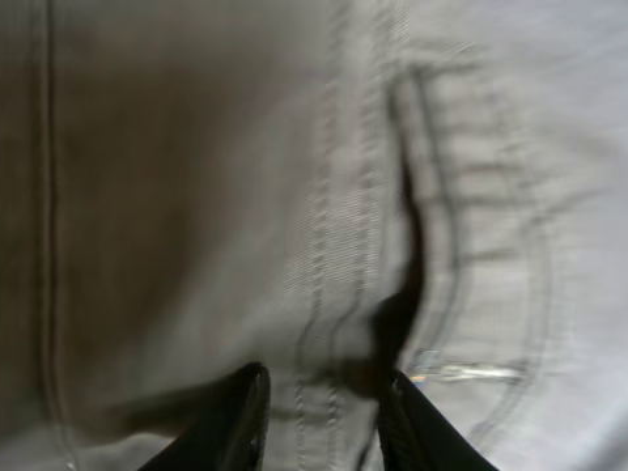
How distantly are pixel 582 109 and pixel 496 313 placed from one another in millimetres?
74

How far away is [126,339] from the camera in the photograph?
0.115m

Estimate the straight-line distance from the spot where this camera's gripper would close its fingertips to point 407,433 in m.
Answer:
0.032

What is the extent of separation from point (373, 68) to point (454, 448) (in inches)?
3.92

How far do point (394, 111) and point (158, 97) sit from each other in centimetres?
6.5

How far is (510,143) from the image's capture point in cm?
13.5

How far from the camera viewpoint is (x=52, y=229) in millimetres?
108

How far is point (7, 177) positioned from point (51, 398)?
5.8cm

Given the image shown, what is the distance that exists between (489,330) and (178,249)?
0.102 meters

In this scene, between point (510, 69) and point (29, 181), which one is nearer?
point (29, 181)

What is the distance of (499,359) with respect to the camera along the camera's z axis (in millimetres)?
143

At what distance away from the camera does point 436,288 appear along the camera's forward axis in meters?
0.132

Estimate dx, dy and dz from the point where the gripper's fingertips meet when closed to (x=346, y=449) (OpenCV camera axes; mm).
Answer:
(8, 33, 37)

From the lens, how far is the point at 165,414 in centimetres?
12.0

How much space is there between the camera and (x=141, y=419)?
0.392 ft

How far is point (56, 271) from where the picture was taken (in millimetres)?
110

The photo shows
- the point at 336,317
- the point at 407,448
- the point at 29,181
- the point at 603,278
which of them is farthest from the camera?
the point at 603,278

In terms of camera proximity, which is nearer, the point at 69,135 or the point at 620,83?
the point at 69,135

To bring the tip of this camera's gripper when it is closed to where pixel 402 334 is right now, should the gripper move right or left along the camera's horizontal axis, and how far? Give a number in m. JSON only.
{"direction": "right", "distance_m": 0.025}

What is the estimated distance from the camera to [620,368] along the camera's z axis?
0.159 m

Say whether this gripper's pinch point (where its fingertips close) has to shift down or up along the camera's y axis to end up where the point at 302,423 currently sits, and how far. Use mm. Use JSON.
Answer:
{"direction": "down", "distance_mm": 22}

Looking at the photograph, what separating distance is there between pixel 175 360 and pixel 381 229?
0.070 m

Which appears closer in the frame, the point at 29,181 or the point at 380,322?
the point at 29,181

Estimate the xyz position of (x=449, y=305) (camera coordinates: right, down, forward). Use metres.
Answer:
(0.043, 0.022, 0.134)

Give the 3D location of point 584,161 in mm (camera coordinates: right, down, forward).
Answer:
(92, -25, 141)

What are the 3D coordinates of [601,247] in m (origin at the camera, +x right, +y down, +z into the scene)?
(0.102, 0.004, 0.147)

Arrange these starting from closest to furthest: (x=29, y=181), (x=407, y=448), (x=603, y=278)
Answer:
1. (x=407, y=448)
2. (x=29, y=181)
3. (x=603, y=278)
